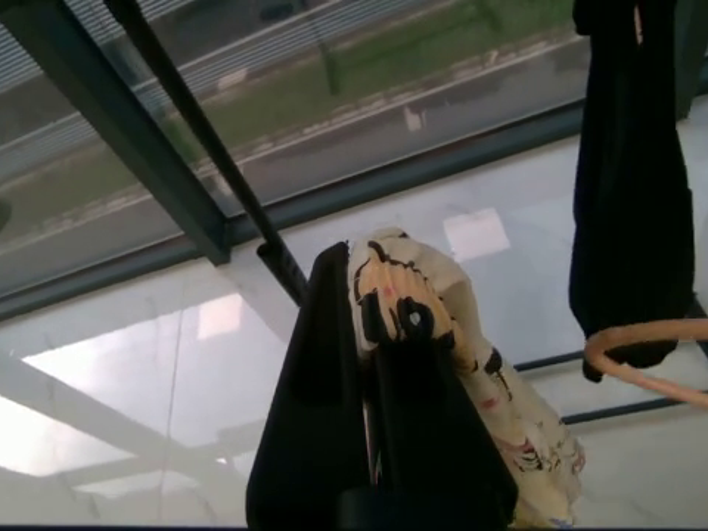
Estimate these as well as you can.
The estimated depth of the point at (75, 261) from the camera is 6 feet.
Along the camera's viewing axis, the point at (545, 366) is 4 feet out.
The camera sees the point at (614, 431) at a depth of 3 feet.
